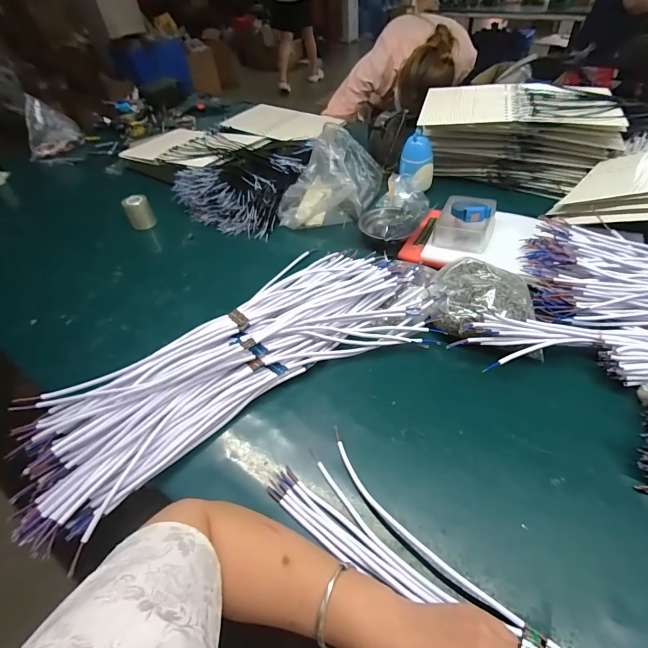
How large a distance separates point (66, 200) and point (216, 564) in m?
1.488

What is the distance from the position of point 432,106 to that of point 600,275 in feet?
1.993

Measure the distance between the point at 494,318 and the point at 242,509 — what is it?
0.410 meters

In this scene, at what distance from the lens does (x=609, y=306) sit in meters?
0.559

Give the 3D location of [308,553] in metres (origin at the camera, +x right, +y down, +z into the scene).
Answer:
(-0.014, 0.216, 0.335)

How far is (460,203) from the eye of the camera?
73.1 cm

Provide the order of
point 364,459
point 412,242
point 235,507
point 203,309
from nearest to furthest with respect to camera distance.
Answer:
point 235,507
point 364,459
point 203,309
point 412,242

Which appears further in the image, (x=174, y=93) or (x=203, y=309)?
(x=174, y=93)

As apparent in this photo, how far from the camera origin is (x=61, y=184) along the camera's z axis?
1.335 m

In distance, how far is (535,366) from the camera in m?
0.531

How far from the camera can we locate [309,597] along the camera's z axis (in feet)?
1.019

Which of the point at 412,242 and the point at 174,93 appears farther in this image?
the point at 174,93

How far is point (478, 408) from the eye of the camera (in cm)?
49.6

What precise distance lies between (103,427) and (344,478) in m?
0.312

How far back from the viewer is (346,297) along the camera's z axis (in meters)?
0.620

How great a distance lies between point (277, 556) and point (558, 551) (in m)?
0.296

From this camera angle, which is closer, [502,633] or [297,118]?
[502,633]

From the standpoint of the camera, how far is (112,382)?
0.507m

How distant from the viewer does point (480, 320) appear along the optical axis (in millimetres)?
521

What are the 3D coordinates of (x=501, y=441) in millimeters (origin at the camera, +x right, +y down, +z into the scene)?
(233, 154, 458)

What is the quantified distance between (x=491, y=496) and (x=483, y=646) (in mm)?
170

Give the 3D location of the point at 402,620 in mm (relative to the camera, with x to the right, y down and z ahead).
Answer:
(66, 248, 292)

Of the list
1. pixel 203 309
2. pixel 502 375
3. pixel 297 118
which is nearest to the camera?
pixel 502 375
